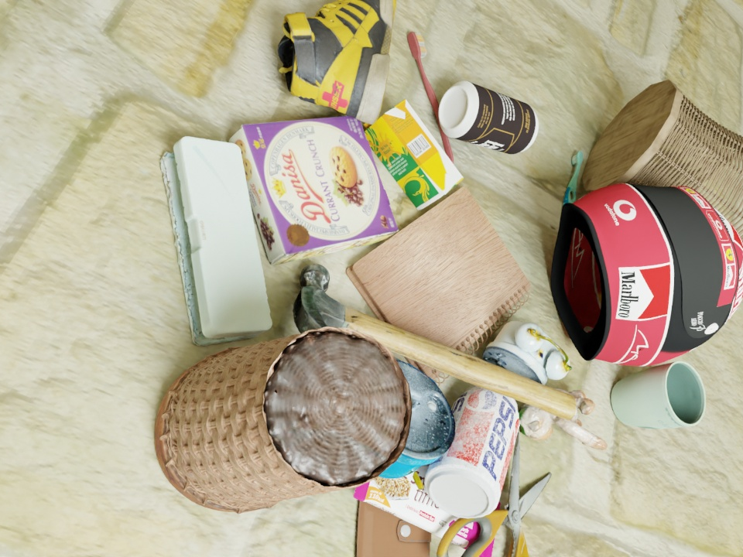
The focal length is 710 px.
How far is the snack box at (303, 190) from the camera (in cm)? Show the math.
Edges: (292, 120), (334, 252)
Physical span ≈ 15.1 cm
Apparent span = sqrt((334 - 292)^2 + (252 - 120)^2) = 139 px
Distance = focal length * physical span / apparent span = 710 * 15.1 / 139 = 77.1 cm
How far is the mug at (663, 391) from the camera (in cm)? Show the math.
Edges: (609, 396), (705, 396)
Physical span ≈ 13.0 cm
Apparent span = 705 - 609 = 96 px
Distance = focal length * physical span / apparent span = 710 * 13.0 / 96 = 96.1 cm
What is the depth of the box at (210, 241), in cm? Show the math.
Edges: (195, 137), (233, 341)
Physical span ≈ 20.2 cm
Apparent span = sqrt((233 - 195)^2 + (341 - 137)^2) = 208 px
Distance = focal length * physical span / apparent span = 710 * 20.2 / 208 = 69.0 cm
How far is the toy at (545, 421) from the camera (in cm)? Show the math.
Edges: (521, 428), (605, 442)
Physical span ≈ 10.4 cm
Apparent span = sqrt((605 - 521)^2 + (442 - 428)^2) = 85 px
Distance = focal length * physical span / apparent span = 710 * 10.4 / 85 = 86.9 cm
